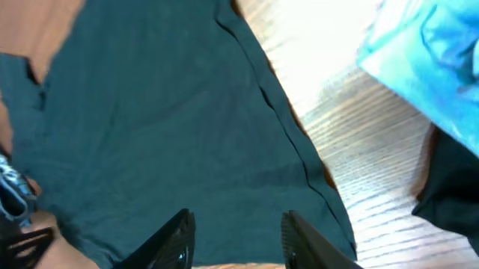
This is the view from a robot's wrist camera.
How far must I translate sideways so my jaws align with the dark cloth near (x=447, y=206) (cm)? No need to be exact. Right by 15 cm
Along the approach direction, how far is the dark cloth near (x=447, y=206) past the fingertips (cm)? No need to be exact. Approx. 6 cm
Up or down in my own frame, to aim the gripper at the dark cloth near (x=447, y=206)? Down
